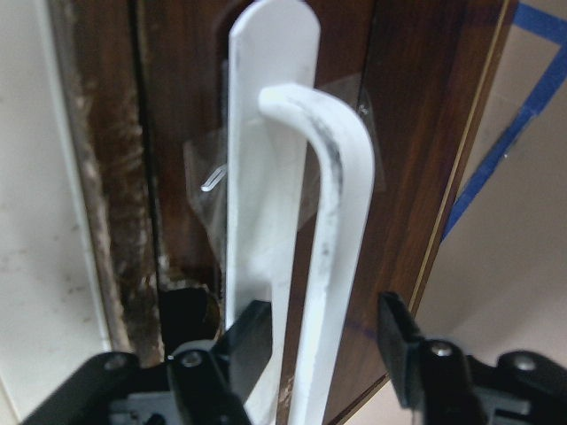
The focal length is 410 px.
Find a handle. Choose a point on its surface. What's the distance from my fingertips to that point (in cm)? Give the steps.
Where the fingertips would meet: at (320, 311), depth ≈ 15.9 cm
Handle: at (276, 111), depth ≈ 10.5 cm
Ahead = object depth - fingertip depth = 10.5 - 15.9 = -5.4 cm
Right of the fingertips ≈ -1.5 cm
Down from the fingertips ≈ -6.4 cm
Distance = √(ahead² + right² + down²) = √((-5.4)² + (-1.5)² + (-6.4)²) = 8.5 cm
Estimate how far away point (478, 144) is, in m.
0.23
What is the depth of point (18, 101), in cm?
7.9
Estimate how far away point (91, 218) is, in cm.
9.7
